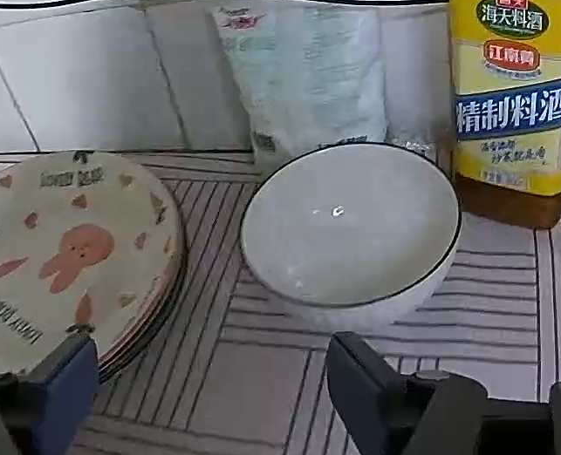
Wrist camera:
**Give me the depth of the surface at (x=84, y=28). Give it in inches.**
around 17.9 in

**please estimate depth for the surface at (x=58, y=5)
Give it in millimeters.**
around 444 mm

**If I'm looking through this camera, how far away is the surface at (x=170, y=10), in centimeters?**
around 43.1 cm

